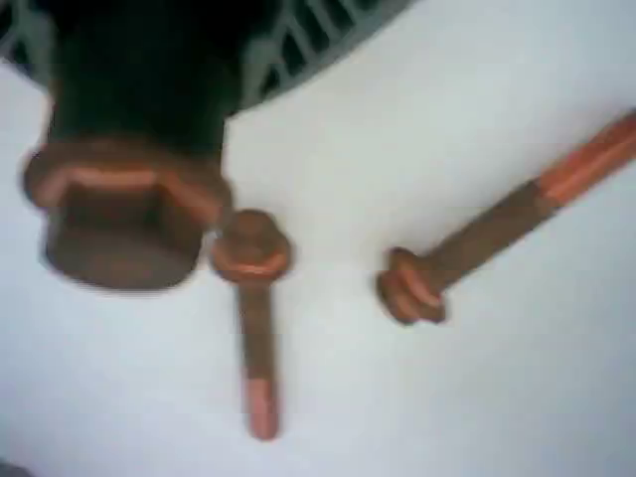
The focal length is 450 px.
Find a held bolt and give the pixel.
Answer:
(125, 215)

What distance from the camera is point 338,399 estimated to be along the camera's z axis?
0.650ft
